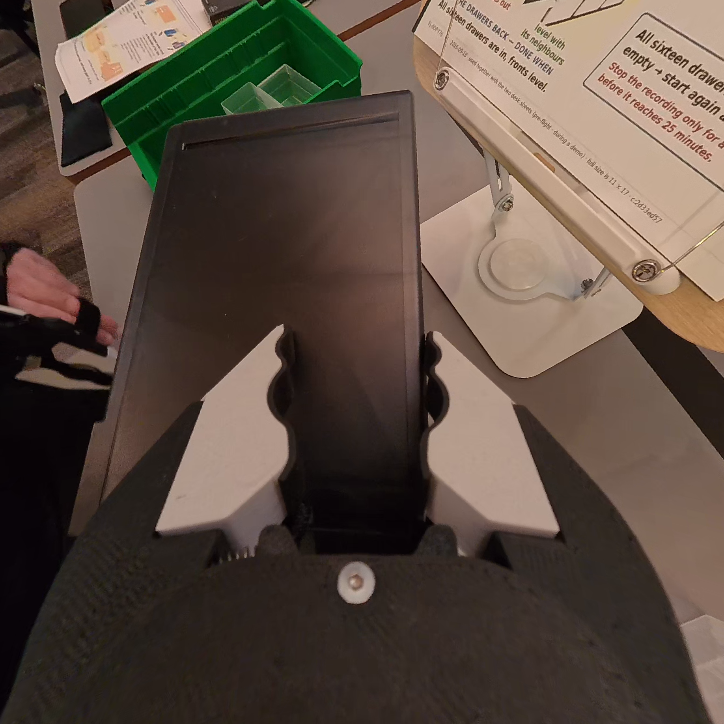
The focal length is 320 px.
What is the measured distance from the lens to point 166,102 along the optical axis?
44.3 cm

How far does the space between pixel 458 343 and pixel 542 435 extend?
285mm

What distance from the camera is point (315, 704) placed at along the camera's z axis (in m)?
0.038

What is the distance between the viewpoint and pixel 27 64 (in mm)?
1912

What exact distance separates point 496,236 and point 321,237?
28.9 cm

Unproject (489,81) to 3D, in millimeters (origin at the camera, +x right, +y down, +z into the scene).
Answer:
(88, -193, 219)

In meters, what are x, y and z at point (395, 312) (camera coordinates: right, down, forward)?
(0.015, -0.023, 0.145)

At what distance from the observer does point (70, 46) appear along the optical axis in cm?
56.0

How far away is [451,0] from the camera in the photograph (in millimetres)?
228

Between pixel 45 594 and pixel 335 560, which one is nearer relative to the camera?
pixel 335 560

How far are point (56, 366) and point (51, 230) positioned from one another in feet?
5.806

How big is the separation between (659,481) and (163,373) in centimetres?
40.7

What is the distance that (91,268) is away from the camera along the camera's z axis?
478 mm

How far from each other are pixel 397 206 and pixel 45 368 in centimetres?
37.5

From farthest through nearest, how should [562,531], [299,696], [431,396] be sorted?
[431,396] > [562,531] > [299,696]

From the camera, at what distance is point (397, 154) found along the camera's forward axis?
0.559ft

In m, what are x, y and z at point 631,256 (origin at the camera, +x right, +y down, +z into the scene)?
(0.146, -0.057, 0.173)

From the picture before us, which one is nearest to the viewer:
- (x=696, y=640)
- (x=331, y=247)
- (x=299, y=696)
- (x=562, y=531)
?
(x=299, y=696)

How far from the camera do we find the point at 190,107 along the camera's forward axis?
0.461m

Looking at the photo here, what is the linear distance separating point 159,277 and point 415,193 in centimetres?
14.5

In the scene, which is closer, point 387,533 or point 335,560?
point 335,560

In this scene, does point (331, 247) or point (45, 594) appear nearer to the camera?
point (331, 247)

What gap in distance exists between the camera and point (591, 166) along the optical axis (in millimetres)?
189
